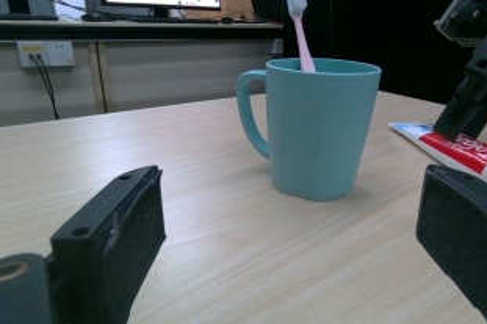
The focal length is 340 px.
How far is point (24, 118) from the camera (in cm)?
121.5
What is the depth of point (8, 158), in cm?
32.8
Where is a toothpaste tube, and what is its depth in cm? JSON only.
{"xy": [465, 154], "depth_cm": 30.6}
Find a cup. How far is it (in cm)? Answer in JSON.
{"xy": [320, 102], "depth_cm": 23.1}
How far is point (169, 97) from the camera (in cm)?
155.6
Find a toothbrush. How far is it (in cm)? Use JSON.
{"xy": [296, 2], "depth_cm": 29.5}
